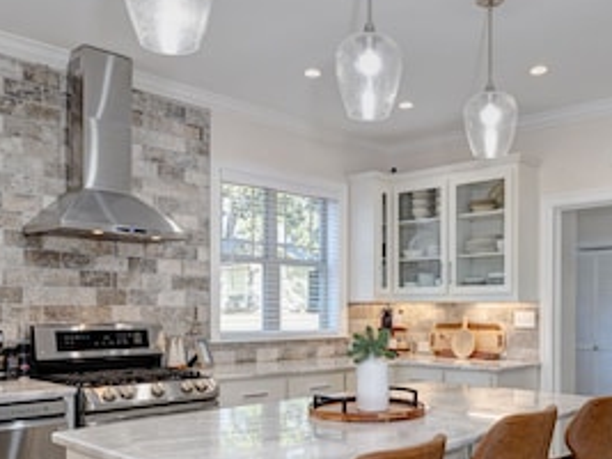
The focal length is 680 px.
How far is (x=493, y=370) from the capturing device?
15.4ft

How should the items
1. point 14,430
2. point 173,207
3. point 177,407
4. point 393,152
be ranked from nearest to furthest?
point 14,430
point 177,407
point 173,207
point 393,152

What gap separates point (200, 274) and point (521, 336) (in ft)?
8.16

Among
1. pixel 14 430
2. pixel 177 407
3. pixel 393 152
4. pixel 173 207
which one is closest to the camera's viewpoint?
pixel 14 430

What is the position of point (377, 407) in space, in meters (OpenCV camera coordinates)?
(0.26, 0.64, 2.35)

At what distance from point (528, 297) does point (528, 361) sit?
515 millimetres

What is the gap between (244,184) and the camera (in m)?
5.14

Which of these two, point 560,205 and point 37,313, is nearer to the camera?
point 37,313

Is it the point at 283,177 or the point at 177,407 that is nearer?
the point at 177,407

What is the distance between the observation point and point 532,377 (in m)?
4.99

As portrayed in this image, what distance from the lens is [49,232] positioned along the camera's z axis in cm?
392

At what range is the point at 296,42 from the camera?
392 centimetres

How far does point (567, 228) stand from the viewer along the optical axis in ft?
18.3

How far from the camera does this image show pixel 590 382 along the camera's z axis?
719 centimetres

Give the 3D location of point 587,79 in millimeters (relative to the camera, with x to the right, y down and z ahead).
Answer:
(1798, -938, 4318)

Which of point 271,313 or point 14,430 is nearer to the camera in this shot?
point 14,430

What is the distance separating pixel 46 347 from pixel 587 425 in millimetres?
2911

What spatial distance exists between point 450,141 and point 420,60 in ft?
6.01

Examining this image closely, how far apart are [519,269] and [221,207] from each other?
2.20 metres

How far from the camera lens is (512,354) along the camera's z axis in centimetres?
517

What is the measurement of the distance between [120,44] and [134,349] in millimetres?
1791

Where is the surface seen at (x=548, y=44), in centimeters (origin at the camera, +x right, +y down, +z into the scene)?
(135, -101, 381)

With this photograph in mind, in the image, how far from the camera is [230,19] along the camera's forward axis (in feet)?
12.0
